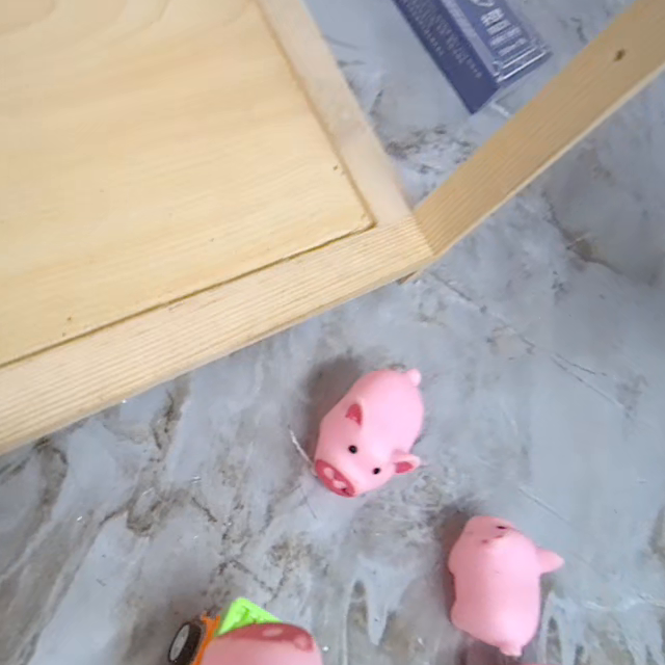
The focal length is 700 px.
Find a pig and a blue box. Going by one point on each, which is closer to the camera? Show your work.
Pig: pixel (368, 431), depth ≈ 23.8 cm
Blue box: pixel (478, 42), depth ≈ 34.3 cm
Compare the depths: 23.8 < 34.3
Answer: pig
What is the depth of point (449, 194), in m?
0.265
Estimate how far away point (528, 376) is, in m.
0.321
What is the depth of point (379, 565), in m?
0.257
